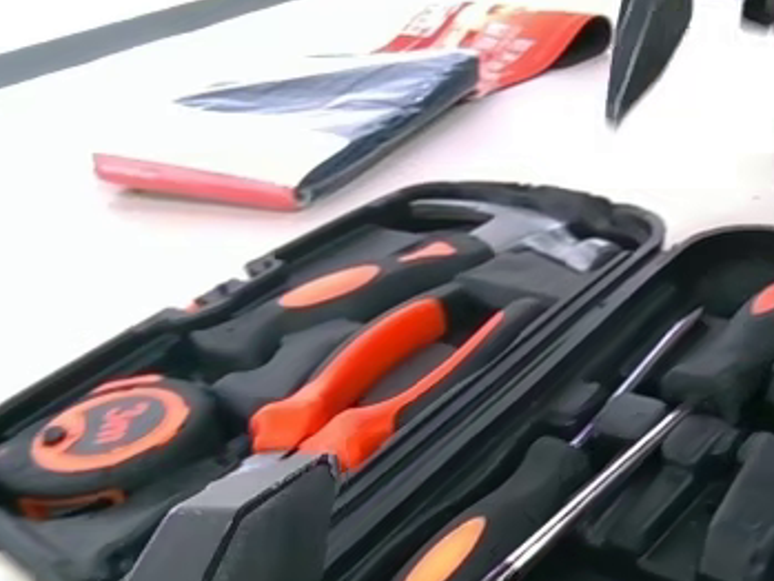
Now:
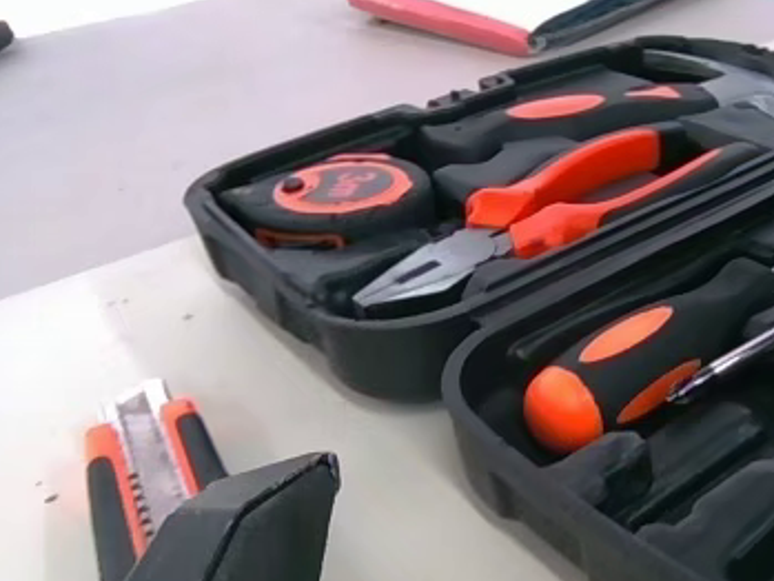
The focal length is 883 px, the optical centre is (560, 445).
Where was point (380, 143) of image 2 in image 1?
[148, 358]
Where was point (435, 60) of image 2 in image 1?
[202, 230]
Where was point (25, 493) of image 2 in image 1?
out of view
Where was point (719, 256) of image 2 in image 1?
[521, 436]
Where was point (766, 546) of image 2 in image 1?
out of view
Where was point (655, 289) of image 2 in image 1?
[462, 491]
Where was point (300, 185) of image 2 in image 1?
[62, 434]
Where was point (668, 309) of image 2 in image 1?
[480, 518]
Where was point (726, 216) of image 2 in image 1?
[520, 392]
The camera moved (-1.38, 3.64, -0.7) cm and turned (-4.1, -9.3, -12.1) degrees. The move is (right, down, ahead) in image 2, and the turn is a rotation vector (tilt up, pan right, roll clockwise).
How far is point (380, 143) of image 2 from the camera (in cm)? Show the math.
Match in image 1: (148, 358)
Lens distortion: small
Corrected for the turn = (148, 358) rotated by (4.1, 9.3, 12.1) degrees = (339, 234)
Disparity in y = 234 - 143 = 91 px
Pixels from centre = 234 - 445 = -211 px
Depth = (focal length * move down - pixels from centre * move ahead) / disparity = (883 * 3.64 - (-211) * (-0.7)) / 91 = (3214.12 - 147.7) / 91 = 3066.42 / 91 = 33.7 cm
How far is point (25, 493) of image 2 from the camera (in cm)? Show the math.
Match in image 1: out of view, so can't triangulate
Depth ≈ 21.9 cm
